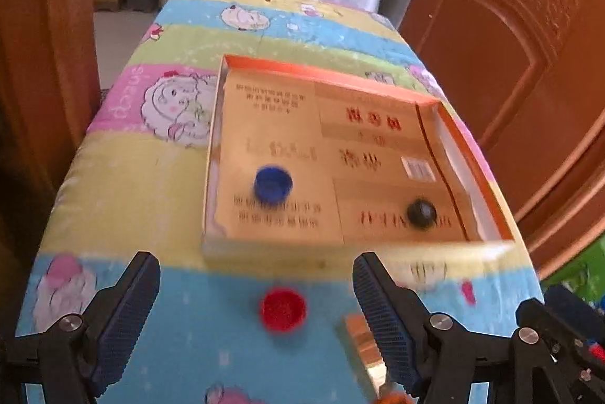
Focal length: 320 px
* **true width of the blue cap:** 0.031 m.
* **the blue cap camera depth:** 0.255 m.
